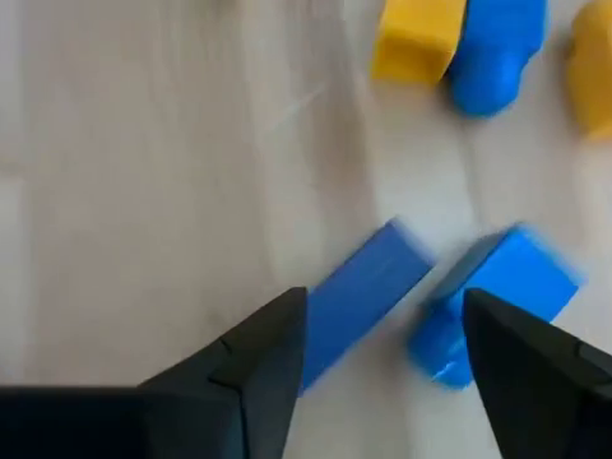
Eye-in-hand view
[request] Is the spot at (588,284) located more distant from the camera compared to the spot at (504,281)?
[reply] Yep.
[request] Depth estimate for the spot at (590,196), please.
[reply] 16.9 cm.
[request] What distance is the spot at (162,329) from the camera at?
[reply] 16.0 cm.
[request] distance camera the spot at (12,21)
[reply] 18.0 cm.
[request] Along the viewing direction, how far away is the spot at (277,112)?
[reply] 17.7 cm.
